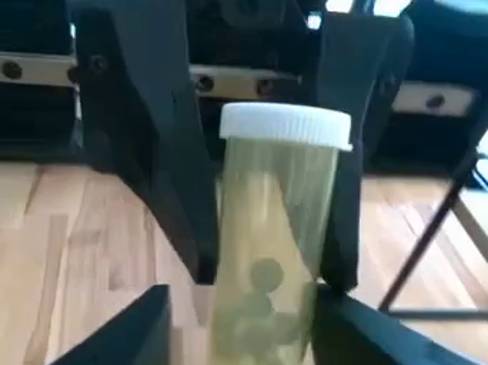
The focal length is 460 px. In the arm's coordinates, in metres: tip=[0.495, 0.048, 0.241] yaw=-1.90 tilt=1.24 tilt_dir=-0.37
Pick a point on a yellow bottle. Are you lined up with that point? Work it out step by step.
Yellow bottle: pixel (287, 139)
Where the gripper would land if it went straight down: (248, 301)
Offset right in the image ~ 0.001 m
Offset up in the image ~ 0.004 m
Image right, in the arm's axes = (cos(yaw), sin(yaw)) = (cos(-1.90), sin(-1.90)) = (-0.323, -0.946)
Image up, in the arm's axes = (-sin(yaw), cos(yaw)) = (0.946, -0.323)
Move = offset right * image right + offset up * image up = 0.001 * (-0.323, -0.946) + 0.004 * (0.946, -0.323) = (0.003, -0.002) m
Goal = tip + move = (0.495, 0.048) + (0.003, -0.002) = (0.498, 0.046) m
Length of the move = sqrt(0.003**2 + (-0.002)**2) = 0.004 m
Lined up (within 0.02 m)? 0.004 < 0.02, so yes
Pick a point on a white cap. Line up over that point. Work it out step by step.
White cap: pixel (261, 121)
Where the gripper would land if it went straight down: (248, 301)
Offset right in the image ~ -0.005 m, ignoring height (the point only appears right of the landing spot because of the viewpoint)
Offset up in the image ~ 0.008 m
Image right, in the arm's axes = (cos(yaw), sin(yaw)) = (cos(-1.90), sin(-1.90)) = (-0.323, -0.946)
Image up, in the arm's axes = (-sin(yaw), cos(yaw)) = (0.946, -0.323)
Move = offset right * image right + offset up * image up = -0.005 * (-0.323, -0.946) + 0.008 * (0.946, -0.323) = (0.009, 0.002) m
Goal = tip + move = (0.495, 0.048) + (0.009, 0.002) = (0.504, 0.050) m
Length of the move = sqrt(0.009**2 + 0.002**2) = 0.009 m
Lined up already (within 0.02 m)? 0.009 < 0.02, so yes
